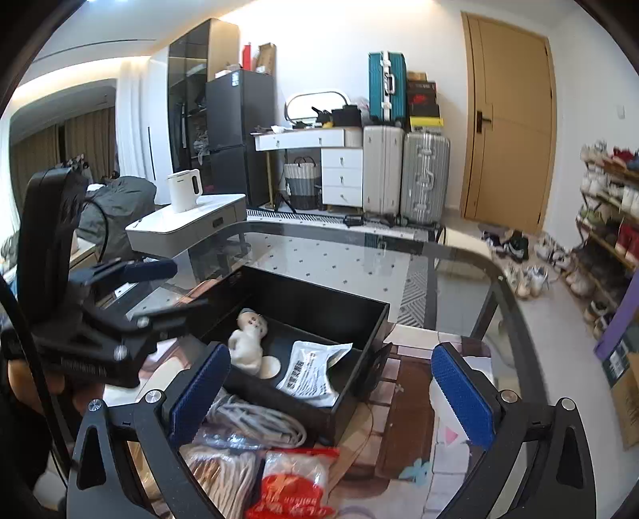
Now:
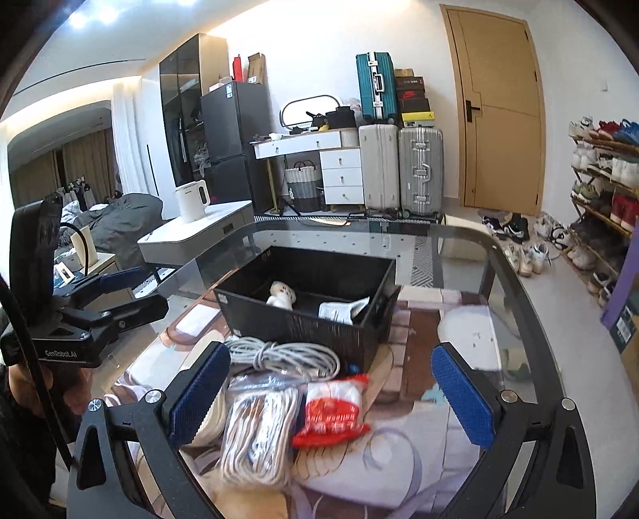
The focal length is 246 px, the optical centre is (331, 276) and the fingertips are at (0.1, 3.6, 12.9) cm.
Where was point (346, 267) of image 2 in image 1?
[330, 304]
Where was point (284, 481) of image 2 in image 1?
out of view
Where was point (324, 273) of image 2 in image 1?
[303, 305]
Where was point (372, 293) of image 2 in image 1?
[358, 341]
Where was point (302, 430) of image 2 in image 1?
[257, 506]
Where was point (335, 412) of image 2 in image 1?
[295, 493]
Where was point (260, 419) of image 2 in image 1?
[212, 484]
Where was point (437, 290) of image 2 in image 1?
[434, 332]
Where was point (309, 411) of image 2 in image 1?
[265, 488]
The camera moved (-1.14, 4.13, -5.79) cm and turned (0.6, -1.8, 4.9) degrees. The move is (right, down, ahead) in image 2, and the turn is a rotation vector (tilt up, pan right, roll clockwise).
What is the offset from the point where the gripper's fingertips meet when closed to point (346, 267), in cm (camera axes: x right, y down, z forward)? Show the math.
Match in image 1: (330, 304)
Lens distortion: small
Corrected for the turn = (330, 304) rotated by (-0.6, 1.8, -4.9) degrees = (340, 306)
Disparity in y = 306 − 267 = 39 px
Pixels from centre = 306 − 276 = 30 px
Depth = (focal length × move down − pixels from centre × move ahead) ÷ disparity = (246 × 4.13 − 30 × (-5.79)) ÷ 39 = (1015.98 − (-173.7)) ÷ 39 = 1189.68 ÷ 39 = 30.5 cm
Right of the camera = (x − centre x) × depth ÷ focal length = (346 − 331) × 30.5 ÷ 246 = 1.9 cm
Down from the camera = (y − centre y) × depth ÷ focal length = (267 − 276) × 30.5 ÷ 246 = -1.1 cm
From the fingertips = (right, down, depth) − fingertips = (1.9, -1.1, 30.5) − (0.1, 3.6, 12.9) = (1.8, -4.7, 17.6) cm
Between the fingers? no
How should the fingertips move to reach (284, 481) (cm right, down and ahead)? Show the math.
Match in image 1: out of view, so can't triangulate
Estimated depth ≈ 13.1 cm
Right of the camera ≈ -3.4 cm
Down from the camera ≈ 15.1 cm
From the fingertips = (right, down, depth) − fingertips = (-3.4, 15.1, 13.1) − (0.1, 3.6, 12.9) = (-3.5, 11.5, 0.2) cm
Between the fingers? no
